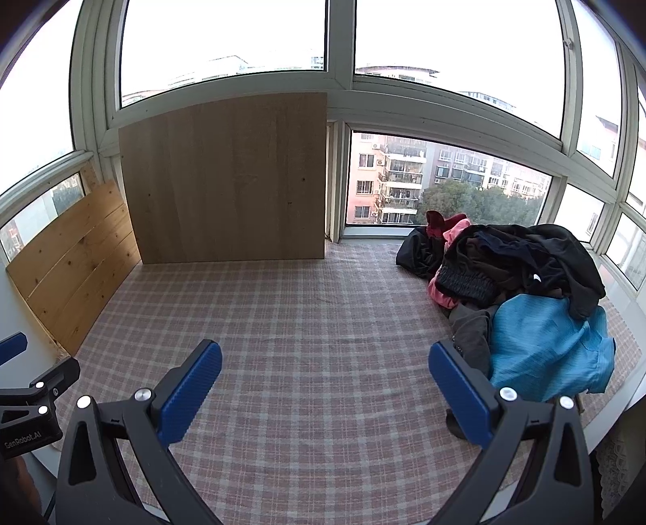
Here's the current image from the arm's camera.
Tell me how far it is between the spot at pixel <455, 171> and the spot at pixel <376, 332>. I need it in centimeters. 55cm
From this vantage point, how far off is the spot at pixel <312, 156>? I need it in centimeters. 52cm
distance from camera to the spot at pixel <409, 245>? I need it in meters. 0.64m
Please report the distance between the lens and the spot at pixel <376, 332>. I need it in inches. 18in
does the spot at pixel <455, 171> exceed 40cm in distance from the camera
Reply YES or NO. YES
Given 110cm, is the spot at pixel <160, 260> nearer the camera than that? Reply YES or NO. YES
